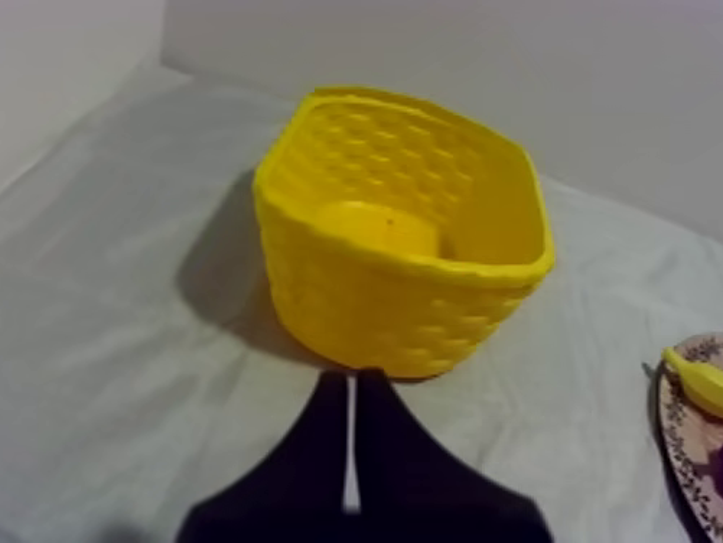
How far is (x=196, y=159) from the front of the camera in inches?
20.99

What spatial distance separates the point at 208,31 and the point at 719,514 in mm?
749

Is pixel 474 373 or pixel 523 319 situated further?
pixel 523 319

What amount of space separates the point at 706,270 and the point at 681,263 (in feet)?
0.146

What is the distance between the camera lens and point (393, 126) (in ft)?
1.593

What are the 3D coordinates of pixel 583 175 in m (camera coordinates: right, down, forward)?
(0.292, -0.126, 0.686)

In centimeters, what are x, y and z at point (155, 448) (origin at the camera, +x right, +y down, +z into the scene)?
(-11.7, 10.1, 29.1)

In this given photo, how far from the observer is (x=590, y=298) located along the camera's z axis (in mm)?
513

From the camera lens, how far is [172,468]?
0.929 feet

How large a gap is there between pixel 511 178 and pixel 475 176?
0.045 m

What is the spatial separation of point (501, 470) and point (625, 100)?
19.92 inches

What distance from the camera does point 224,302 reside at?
394 mm

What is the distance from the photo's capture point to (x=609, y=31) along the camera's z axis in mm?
580

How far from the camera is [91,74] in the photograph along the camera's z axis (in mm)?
534

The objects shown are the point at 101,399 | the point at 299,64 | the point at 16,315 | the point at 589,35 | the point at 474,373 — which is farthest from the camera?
the point at 299,64

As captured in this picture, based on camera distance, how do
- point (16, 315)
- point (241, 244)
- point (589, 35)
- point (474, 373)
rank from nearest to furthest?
point (16, 315) < point (474, 373) < point (241, 244) < point (589, 35)

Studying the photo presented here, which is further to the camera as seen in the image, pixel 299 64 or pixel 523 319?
pixel 299 64

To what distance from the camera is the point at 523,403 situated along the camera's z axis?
38.7cm

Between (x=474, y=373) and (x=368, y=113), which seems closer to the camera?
(x=474, y=373)

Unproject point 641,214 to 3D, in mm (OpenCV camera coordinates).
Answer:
(381, -78, 689)

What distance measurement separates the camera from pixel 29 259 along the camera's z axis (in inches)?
14.77

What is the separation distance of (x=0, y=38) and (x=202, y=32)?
0.324 m

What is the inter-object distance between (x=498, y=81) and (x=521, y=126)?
65mm
